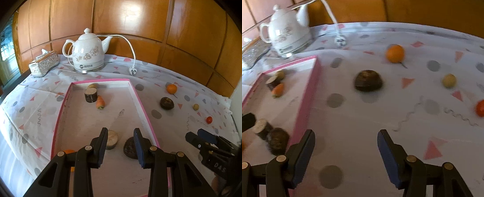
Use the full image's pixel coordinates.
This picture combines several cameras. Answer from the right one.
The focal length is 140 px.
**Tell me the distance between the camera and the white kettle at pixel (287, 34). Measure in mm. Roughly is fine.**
347

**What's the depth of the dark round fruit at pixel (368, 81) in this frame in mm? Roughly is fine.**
219

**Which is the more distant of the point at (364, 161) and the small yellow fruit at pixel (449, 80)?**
small yellow fruit at pixel (449, 80)

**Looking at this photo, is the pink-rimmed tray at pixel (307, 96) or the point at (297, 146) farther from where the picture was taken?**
pink-rimmed tray at pixel (307, 96)

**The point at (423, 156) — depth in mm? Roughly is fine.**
145

